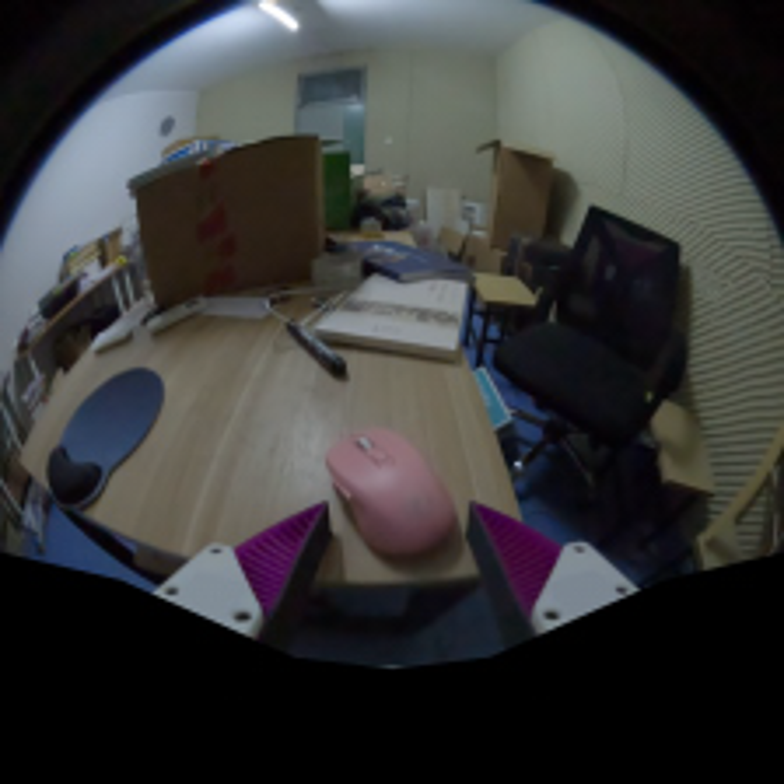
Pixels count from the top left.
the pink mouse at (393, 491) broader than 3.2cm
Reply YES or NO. YES
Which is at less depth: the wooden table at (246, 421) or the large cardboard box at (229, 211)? The wooden table
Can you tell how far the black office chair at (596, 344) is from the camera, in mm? ~939mm
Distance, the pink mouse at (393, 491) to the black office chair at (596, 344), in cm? ~109.6cm
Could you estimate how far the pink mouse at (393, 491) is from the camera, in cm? ~17.8cm
